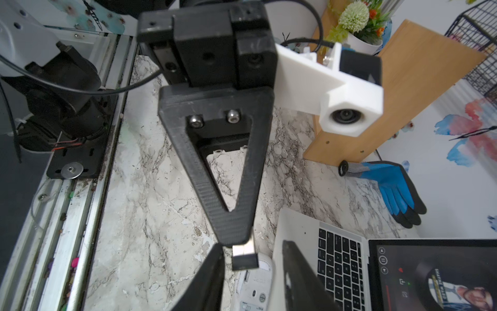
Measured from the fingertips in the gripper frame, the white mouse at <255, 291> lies 0.007 m to the right, 0.215 m down and 0.094 m forward.
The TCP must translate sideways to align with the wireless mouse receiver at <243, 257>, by 0.003 m to the left.
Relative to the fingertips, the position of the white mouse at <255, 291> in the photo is lower.
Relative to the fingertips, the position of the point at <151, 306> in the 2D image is lower.
